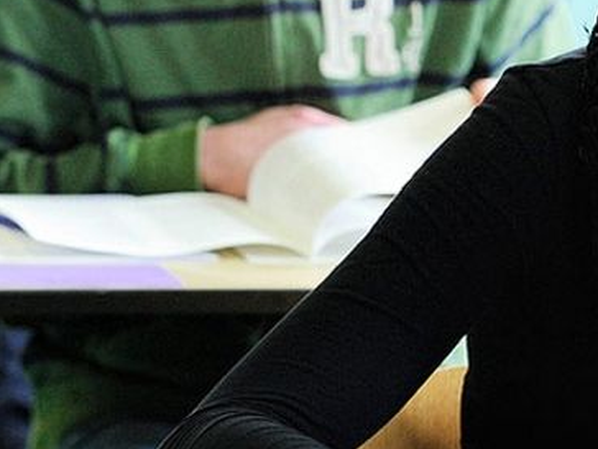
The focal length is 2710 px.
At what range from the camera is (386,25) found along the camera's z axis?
2.34 metres

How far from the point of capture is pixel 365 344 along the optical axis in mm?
1520

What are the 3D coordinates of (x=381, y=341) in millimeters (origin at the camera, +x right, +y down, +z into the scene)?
(46, 65, 1524)

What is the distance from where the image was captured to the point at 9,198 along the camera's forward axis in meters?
2.11

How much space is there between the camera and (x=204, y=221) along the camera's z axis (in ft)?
6.79

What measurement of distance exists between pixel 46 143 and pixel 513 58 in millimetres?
411

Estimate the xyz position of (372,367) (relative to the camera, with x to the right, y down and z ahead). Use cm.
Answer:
(4, 8, 152)

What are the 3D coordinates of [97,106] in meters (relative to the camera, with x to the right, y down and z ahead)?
(-0.17, -0.10, 2.31)

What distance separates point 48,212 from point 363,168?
0.24 meters

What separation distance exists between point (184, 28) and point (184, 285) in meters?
0.45

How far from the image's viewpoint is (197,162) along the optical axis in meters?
2.19

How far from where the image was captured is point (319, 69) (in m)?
2.31

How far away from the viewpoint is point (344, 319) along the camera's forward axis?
153cm

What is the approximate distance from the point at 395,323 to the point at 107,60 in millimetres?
809

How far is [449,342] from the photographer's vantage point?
1557mm

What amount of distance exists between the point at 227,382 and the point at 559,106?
258 mm

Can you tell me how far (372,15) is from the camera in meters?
2.34
